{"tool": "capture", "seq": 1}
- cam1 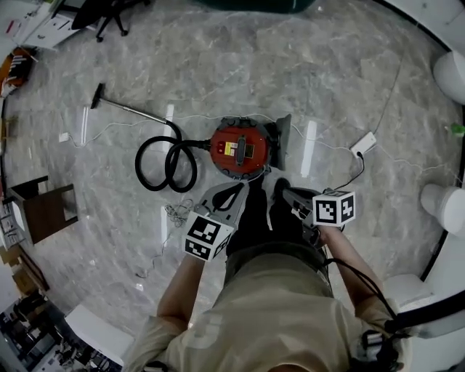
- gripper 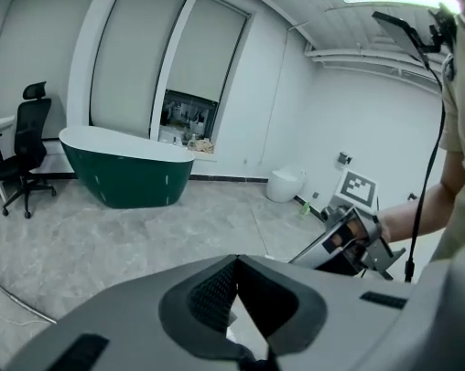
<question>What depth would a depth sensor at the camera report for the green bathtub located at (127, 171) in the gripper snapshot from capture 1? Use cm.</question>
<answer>Approx. 94 centimetres</answer>
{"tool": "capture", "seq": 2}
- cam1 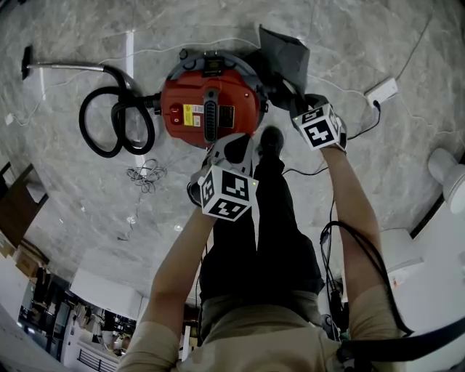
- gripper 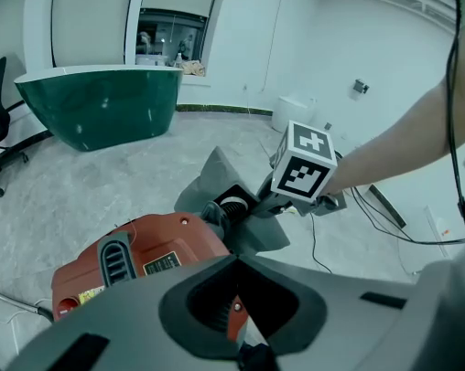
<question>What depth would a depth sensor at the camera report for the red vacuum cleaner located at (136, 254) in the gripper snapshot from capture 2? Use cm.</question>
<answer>Approx. 13 centimetres</answer>
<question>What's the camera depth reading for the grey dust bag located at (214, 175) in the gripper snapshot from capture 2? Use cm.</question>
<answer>Approx. 31 centimetres</answer>
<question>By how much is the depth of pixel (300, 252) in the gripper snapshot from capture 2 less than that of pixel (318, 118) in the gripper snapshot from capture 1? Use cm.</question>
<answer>136 centimetres</answer>
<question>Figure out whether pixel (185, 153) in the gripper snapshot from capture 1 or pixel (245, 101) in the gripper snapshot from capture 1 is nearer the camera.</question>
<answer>Pixel (185, 153) in the gripper snapshot from capture 1</answer>
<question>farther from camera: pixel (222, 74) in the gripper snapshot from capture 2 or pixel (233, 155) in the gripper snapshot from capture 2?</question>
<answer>Pixel (222, 74) in the gripper snapshot from capture 2</answer>
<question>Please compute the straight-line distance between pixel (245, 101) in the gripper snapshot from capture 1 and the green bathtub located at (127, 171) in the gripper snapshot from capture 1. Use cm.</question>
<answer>Approx. 169 centimetres</answer>
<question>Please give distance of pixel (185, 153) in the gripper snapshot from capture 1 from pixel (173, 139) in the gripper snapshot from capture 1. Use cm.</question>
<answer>Approx. 51 centimetres</answer>
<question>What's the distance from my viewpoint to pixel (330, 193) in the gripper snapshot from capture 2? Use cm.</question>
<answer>Approx. 20 centimetres</answer>
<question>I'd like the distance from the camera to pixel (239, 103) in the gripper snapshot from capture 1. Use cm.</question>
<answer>Approx. 175 centimetres</answer>
